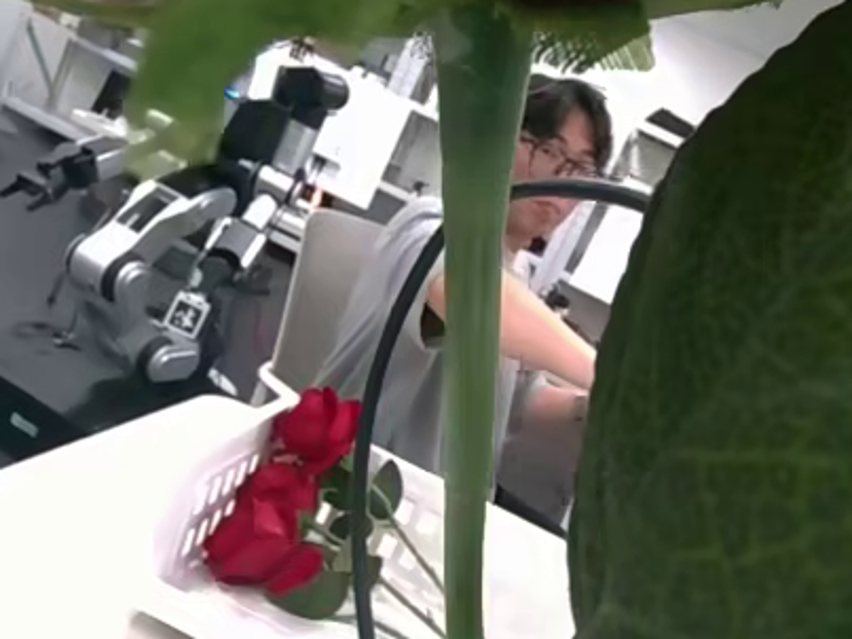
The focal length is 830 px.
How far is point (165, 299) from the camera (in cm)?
224.1
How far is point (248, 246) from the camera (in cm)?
210.4
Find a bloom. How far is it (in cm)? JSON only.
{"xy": [320, 428], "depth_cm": 75.1}
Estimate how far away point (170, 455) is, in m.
0.857
